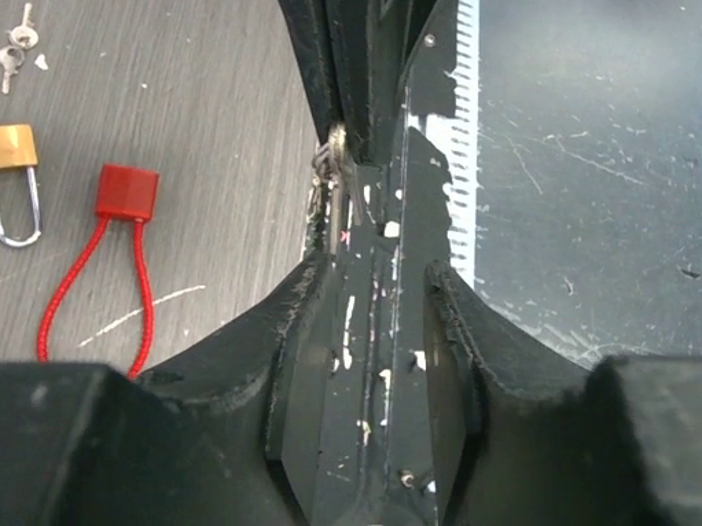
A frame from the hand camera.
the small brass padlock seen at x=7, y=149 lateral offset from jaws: 218 mm to the left
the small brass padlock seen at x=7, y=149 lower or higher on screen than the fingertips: higher
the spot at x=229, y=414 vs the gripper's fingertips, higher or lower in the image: lower
